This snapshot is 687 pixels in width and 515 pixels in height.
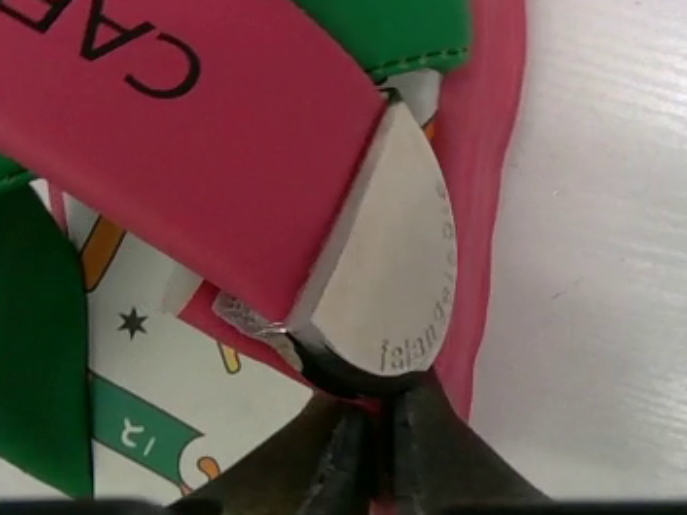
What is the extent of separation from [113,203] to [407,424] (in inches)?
1.93

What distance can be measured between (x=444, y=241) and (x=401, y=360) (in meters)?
0.02

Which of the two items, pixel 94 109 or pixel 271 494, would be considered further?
pixel 94 109

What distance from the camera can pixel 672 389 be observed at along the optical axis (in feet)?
0.57

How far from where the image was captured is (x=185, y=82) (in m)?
0.11

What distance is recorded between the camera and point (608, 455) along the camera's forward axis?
0.588 feet

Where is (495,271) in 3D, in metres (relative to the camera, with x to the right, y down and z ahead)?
(0.036, 0.003, 0.178)

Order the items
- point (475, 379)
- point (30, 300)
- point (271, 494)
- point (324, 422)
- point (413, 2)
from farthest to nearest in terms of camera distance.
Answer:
point (475, 379)
point (30, 300)
point (413, 2)
point (324, 422)
point (271, 494)

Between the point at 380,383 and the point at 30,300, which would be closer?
the point at 380,383

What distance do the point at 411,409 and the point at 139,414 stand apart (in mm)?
81

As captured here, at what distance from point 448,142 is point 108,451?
3.86 inches

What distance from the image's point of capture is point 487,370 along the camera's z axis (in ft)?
0.60

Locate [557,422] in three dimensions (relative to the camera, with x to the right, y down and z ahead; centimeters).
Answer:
(5.2, 4.0, 18.1)

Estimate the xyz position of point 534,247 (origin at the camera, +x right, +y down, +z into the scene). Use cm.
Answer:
(4.4, -0.2, 17.5)

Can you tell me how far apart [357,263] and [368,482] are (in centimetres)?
3.1

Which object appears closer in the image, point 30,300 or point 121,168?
point 121,168

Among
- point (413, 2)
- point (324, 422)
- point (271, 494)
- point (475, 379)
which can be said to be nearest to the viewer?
point (271, 494)

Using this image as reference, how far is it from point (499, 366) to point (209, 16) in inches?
4.29

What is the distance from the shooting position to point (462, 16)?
0.435 feet

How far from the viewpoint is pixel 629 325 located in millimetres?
173

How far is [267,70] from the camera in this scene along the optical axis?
0.11 metres

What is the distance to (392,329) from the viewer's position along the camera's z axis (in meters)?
0.12

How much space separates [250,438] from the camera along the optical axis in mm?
165
